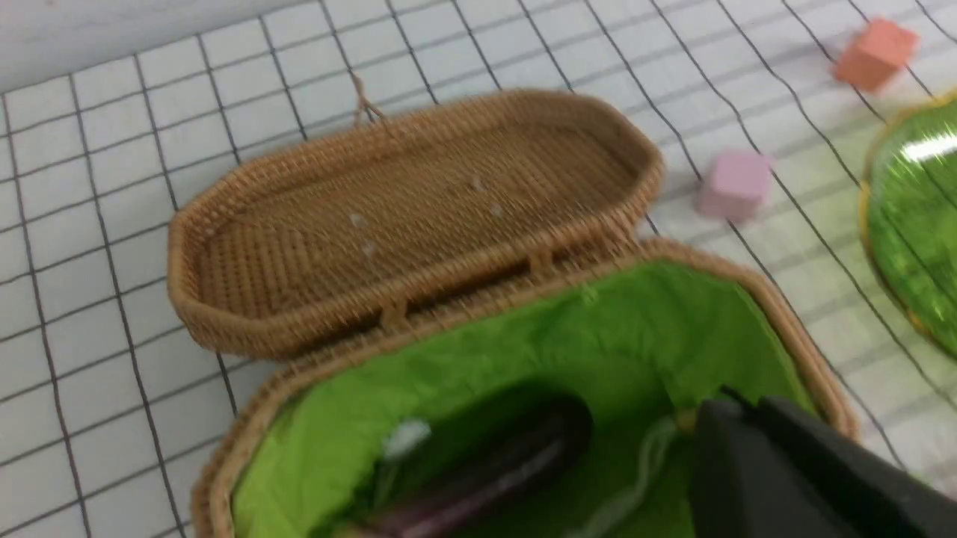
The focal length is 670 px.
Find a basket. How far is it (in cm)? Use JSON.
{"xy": [370, 221], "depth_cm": 40.4}
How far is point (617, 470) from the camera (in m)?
0.356
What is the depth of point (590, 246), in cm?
34.6
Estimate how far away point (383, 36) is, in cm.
53.6
